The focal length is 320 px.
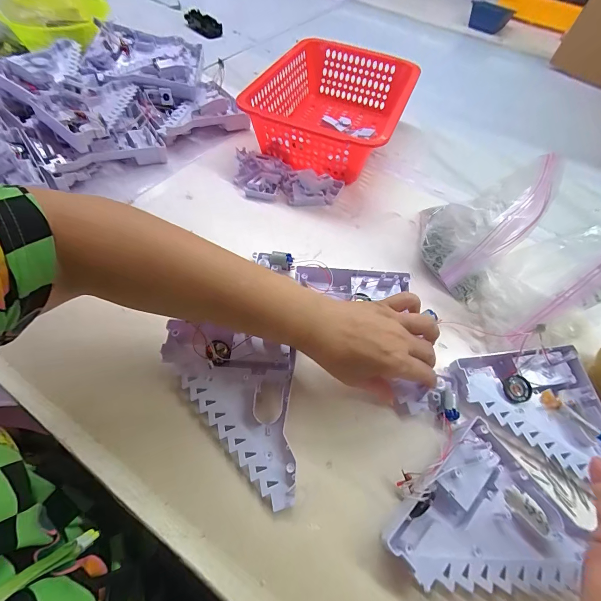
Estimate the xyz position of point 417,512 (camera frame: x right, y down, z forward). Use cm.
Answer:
(9.2, 16.8, 25.2)

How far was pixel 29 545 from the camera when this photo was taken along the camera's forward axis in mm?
216

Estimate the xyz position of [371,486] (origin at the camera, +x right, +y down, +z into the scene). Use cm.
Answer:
(6.3, 16.6, 28.3)

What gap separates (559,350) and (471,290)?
0.11m

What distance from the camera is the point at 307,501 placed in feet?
0.90

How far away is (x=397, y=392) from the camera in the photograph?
1.053ft

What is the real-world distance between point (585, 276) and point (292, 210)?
35.0 centimetres

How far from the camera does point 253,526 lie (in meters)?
0.26

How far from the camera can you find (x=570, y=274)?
329mm

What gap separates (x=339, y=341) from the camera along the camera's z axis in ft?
0.87

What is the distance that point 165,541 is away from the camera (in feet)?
0.82

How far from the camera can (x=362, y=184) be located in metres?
0.51

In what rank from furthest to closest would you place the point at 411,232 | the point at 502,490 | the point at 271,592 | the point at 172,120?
the point at 172,120
the point at 411,232
the point at 502,490
the point at 271,592

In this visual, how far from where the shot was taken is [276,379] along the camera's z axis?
1.046 feet

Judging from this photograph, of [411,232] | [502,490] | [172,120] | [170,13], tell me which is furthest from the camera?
[170,13]

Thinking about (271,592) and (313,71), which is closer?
(271,592)

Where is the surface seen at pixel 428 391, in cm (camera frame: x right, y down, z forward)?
(13.0, 9.2, 32.2)

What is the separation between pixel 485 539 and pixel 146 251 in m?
0.35

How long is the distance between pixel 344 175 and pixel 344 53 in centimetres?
28.8

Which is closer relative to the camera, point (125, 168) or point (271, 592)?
point (271, 592)

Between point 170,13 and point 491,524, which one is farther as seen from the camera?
point 170,13

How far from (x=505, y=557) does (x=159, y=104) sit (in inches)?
28.98

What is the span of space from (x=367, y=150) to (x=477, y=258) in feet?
0.68
